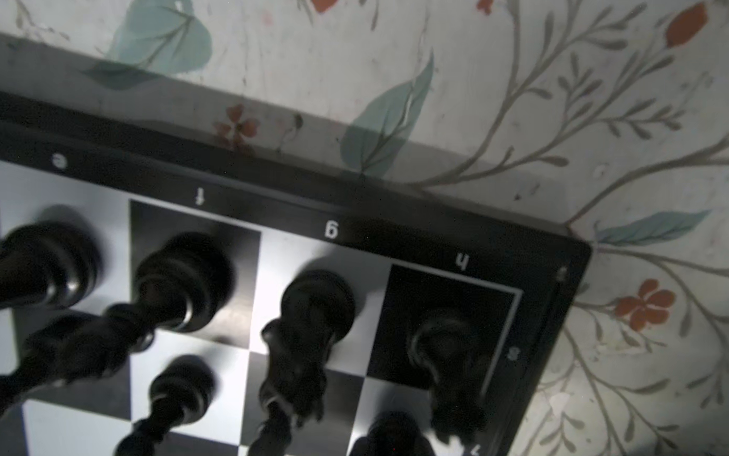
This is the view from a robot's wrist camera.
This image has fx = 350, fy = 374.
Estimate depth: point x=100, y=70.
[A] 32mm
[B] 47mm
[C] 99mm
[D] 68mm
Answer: C
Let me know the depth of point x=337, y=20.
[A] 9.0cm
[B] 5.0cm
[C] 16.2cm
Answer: A
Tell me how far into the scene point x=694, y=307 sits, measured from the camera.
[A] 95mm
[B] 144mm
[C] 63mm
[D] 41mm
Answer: A
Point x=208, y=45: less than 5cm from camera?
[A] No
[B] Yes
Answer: A
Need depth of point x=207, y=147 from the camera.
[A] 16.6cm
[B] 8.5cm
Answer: B
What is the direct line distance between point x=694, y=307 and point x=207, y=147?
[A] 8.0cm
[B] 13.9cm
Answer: B
